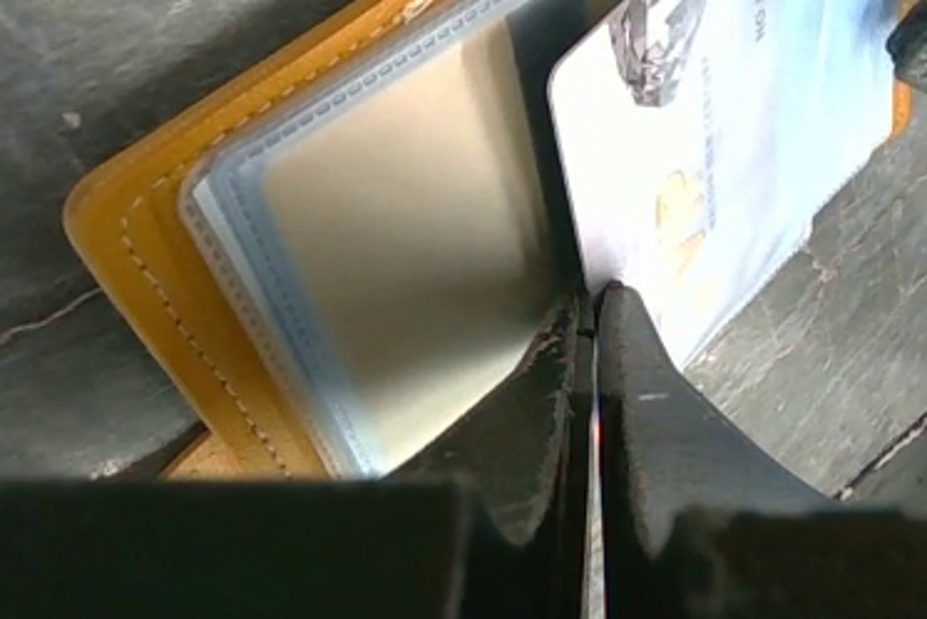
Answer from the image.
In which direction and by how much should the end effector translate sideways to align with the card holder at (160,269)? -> Laterally, the card holder at (160,269) lies away from the gripper tips by 0.044 metres left.
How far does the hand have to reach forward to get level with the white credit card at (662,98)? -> Along the tool axis, the white credit card at (662,98) sits beyond the tool tip by 0.020 metres.
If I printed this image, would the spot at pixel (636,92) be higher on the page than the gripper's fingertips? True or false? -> True.
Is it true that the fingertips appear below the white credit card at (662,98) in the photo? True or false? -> True.
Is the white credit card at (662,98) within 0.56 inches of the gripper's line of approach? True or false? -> false
